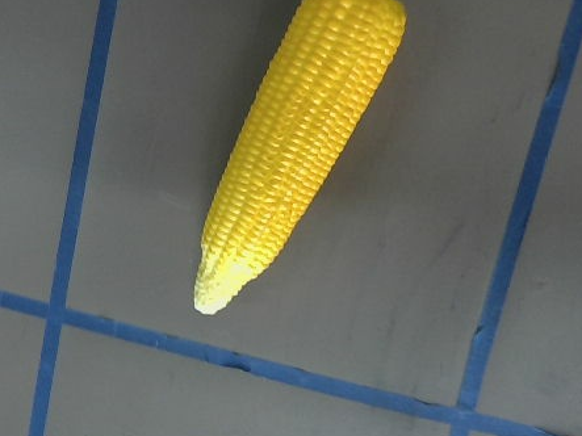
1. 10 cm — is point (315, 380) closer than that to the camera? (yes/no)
No.
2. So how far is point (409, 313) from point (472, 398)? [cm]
5.9 cm.
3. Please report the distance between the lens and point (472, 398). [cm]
33.7 cm.
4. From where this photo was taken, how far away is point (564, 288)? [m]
0.328 m.
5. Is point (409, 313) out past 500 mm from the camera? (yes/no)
No.
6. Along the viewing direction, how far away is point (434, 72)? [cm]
32.0 cm.
